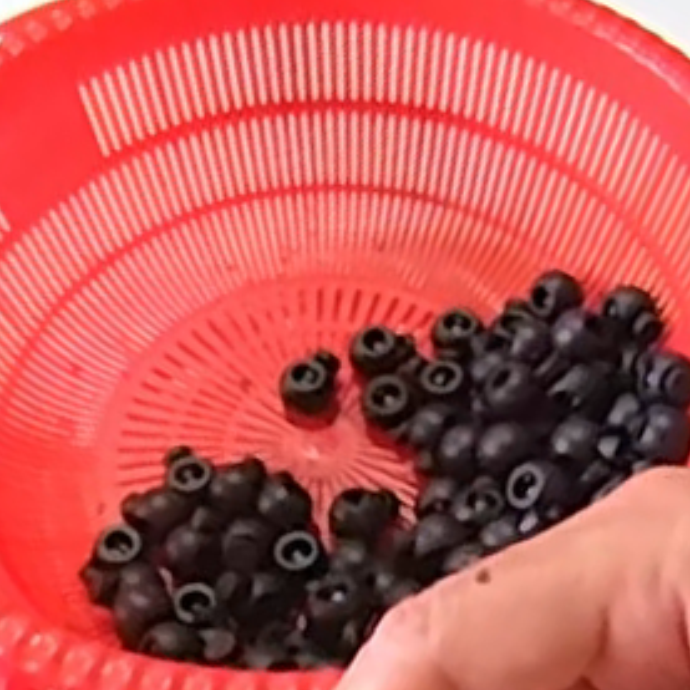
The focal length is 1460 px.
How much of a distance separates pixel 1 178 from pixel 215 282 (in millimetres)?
77

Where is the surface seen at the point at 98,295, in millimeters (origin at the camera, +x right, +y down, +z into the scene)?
(-74, -15, 436)

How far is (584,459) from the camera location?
14.65 inches

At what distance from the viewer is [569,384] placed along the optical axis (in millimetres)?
379

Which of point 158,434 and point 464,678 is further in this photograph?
point 158,434

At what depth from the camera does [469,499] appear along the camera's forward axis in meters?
0.372

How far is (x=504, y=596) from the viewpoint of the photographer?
209 millimetres

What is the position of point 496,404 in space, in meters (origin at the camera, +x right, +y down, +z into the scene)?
(0.040, 0.016, 0.386)

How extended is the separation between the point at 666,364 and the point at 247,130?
0.148 m

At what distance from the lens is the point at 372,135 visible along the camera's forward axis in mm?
444

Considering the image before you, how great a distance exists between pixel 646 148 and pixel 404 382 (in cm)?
9.1

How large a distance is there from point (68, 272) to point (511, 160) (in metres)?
0.135

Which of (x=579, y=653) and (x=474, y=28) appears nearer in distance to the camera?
(x=579, y=653)

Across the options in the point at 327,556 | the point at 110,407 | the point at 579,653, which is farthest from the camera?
the point at 110,407

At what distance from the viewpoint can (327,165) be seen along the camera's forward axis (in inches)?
17.72

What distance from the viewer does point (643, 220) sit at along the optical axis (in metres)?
0.398

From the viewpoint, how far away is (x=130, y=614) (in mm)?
355

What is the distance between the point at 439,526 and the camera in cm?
36.0

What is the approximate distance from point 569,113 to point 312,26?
0.079 meters

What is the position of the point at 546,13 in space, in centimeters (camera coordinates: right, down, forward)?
(5.5, -9.1, 40.0)

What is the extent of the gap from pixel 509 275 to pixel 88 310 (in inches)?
5.00

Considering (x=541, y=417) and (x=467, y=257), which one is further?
(x=467, y=257)

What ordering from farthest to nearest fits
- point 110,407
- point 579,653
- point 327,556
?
point 110,407, point 327,556, point 579,653
